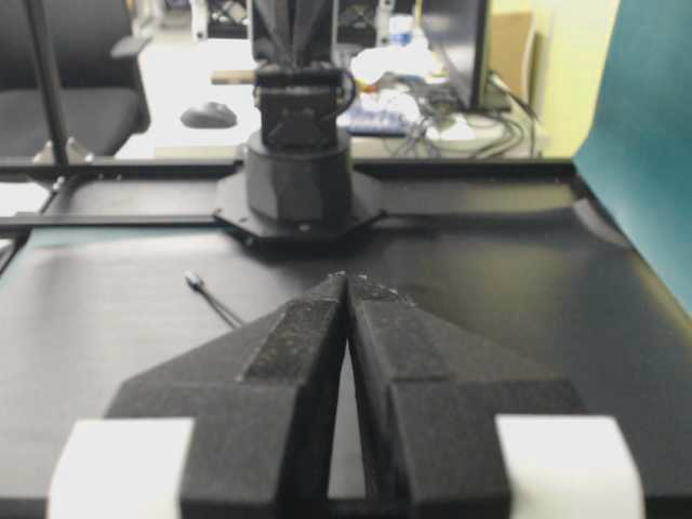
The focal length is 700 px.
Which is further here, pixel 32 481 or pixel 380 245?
pixel 380 245

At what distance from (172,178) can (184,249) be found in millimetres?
175

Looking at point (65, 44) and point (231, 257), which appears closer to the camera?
point (231, 257)

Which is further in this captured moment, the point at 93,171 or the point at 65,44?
the point at 65,44

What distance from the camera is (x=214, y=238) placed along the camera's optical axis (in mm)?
725

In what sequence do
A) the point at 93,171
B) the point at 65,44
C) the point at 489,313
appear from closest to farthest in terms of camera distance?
the point at 489,313 < the point at 93,171 < the point at 65,44

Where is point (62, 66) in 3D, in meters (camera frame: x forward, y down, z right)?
(1.916, -0.554, -0.762)

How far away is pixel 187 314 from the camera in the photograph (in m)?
0.61

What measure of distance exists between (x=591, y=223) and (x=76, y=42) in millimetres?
1595

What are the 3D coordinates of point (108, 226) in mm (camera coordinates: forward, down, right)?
(744, -45, -246)

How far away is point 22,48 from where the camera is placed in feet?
6.09

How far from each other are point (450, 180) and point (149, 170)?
366 millimetres

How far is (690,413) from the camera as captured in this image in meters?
0.51

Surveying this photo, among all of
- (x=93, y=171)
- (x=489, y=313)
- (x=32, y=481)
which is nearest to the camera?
(x=32, y=481)

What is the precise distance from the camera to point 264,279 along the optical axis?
0.66 meters

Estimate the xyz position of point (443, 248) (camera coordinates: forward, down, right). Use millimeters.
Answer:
(719, -22, 105)

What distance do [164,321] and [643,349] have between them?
0.40m

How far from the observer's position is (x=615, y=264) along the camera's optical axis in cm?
69.7

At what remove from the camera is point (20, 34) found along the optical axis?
6.028 ft

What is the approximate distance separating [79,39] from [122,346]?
5.161 feet

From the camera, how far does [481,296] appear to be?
2.107ft

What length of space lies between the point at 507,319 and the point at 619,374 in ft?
0.34

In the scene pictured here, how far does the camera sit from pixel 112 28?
1.89m
